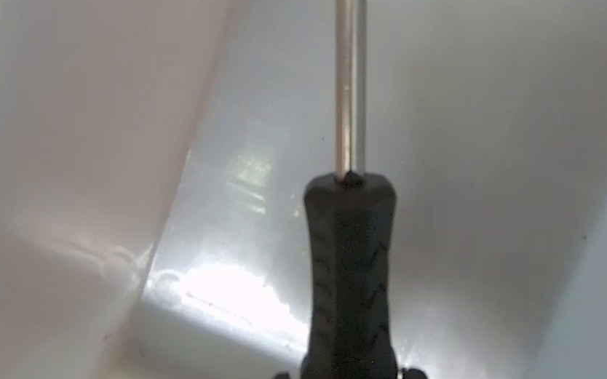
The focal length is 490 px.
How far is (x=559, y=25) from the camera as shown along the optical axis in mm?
106

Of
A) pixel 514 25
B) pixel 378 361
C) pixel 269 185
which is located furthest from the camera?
pixel 269 185

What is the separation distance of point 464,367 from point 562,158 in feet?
0.189

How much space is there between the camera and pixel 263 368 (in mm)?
142

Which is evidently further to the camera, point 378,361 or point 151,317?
point 151,317

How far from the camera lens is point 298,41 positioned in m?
0.117

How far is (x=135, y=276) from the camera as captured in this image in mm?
141

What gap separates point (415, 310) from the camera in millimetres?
131

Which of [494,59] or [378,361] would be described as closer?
[378,361]

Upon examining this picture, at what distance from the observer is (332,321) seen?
0.085 m

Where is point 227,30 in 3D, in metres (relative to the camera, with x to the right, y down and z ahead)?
(-0.018, -0.037, 0.119)

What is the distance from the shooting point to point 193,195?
0.433ft

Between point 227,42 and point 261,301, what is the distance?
0.064m

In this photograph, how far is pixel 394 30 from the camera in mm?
113

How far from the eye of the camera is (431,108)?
0.117m

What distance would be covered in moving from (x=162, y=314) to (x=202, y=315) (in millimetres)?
11

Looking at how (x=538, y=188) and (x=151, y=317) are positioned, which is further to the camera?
(x=151, y=317)

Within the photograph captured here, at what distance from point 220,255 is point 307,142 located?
3.7cm

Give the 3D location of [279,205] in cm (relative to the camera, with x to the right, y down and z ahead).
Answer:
(-0.6, 0.3, 13.0)

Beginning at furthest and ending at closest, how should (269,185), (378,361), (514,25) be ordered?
(269,185) > (514,25) > (378,361)

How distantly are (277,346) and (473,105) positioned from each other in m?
0.079

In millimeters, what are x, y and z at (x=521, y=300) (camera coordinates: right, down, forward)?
(57, 26, 126)

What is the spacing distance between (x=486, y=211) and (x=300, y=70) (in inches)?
2.26
